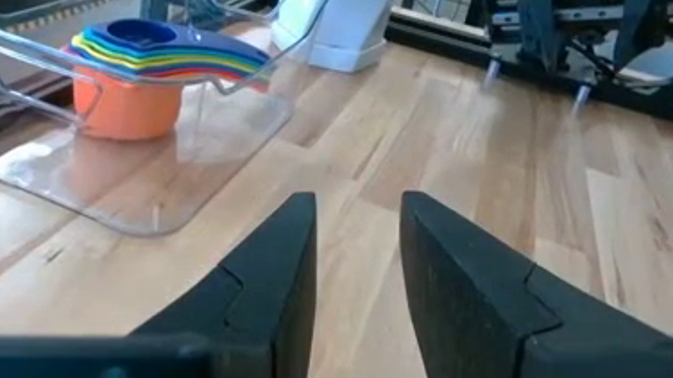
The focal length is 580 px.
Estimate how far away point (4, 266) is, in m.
0.305
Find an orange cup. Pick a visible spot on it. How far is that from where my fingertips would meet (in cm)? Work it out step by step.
Where the fingertips would meet: pixel (365, 221), depth ≈ 11.0 cm
Orange cup: pixel (135, 113), depth ≈ 41.4 cm
Forward = object depth - fingertip depth = 41.4 - 11.0 = 30.4 cm
Right of the fingertips ≈ -13.7 cm
Down from the fingertips ≈ -2.3 cm
Straight-line distance = √(forward² + right² + down²) = √(30.4² + (-13.7)² + (-2.3)²) = 33.4 cm
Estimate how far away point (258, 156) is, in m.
0.449
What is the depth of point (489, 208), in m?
0.437
